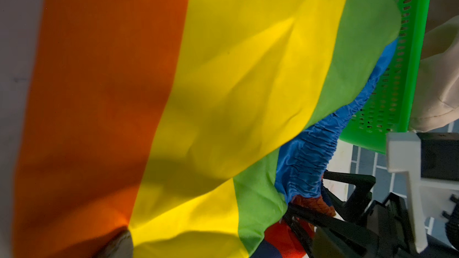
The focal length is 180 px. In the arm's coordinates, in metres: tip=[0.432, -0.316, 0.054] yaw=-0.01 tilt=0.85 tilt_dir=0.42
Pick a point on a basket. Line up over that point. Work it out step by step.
Basket: at (384, 115)
Going straight down, the gripper lands at: (190, 213)
Offset right in the picture ≈ 0.280 m
Offset up in the picture ≈ 0.043 m
Picture right, in the arm's axes = (cos(yaw), sin(yaw)) = (cos(-0.01), sin(-0.01)) = (1.000, -0.010)
Picture up, in the arm's axes = (-sin(yaw), cos(yaw)) = (0.010, 1.000)
Move = offset right × picture right + offset up × picture up = 0.280 × (1.000, -0.010) + 0.043 × (0.010, 1.000) = (0.280, 0.040) m
Goal = tip + move = (0.432, -0.316) + (0.280, 0.040) = (0.712, -0.276) m
Distance to move = √(0.280² + 0.040²) = 0.283 m
Lined up before the move (within 0.02 m)? 0.283 ≥ 0.02, so no
